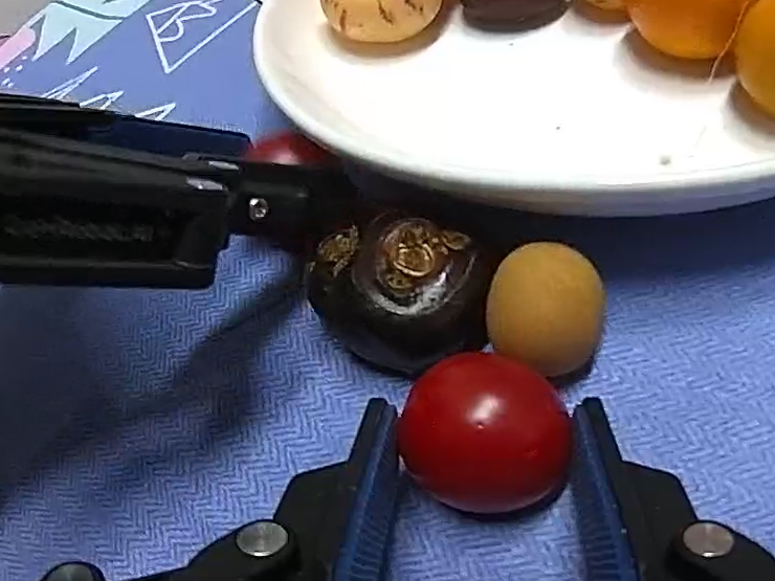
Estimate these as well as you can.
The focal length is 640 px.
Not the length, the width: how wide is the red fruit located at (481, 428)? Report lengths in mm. 32 mm
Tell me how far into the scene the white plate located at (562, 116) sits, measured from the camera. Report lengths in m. 0.191 m
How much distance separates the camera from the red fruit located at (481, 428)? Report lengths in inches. 4.3 in
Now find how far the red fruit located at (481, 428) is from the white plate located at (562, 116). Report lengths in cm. 11.3 cm
